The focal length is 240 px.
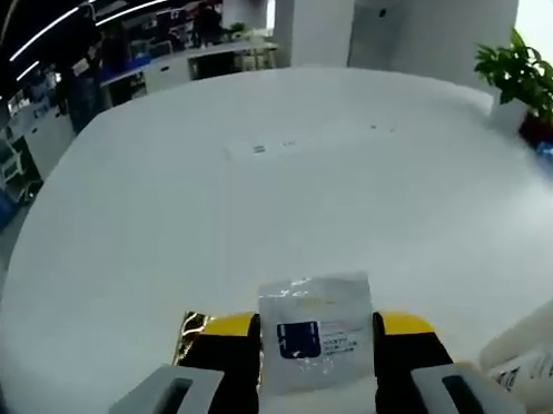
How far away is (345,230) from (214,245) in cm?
11.6

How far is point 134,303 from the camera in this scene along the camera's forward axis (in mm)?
157

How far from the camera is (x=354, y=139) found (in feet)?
1.074

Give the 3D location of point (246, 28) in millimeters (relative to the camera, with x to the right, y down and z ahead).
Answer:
(-734, -3535, 3685)

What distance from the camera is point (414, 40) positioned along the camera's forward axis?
5.593ft

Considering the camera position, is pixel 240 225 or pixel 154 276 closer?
pixel 154 276

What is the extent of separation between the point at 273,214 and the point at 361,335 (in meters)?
0.145

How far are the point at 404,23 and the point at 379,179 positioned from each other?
2725mm

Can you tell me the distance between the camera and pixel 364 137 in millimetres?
334

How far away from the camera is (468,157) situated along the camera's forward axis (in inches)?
12.03

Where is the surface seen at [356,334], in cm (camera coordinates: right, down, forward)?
(3.6, 6.0, 9.4)

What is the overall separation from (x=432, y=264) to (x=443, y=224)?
6.0cm

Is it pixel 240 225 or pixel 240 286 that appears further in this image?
pixel 240 225

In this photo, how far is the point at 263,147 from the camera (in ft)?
1.026

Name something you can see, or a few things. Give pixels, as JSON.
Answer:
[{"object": "clear sachet", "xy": [316, 328]}]

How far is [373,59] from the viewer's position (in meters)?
2.317

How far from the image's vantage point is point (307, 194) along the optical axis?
24.0 cm

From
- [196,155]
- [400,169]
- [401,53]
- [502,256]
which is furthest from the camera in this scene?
[401,53]
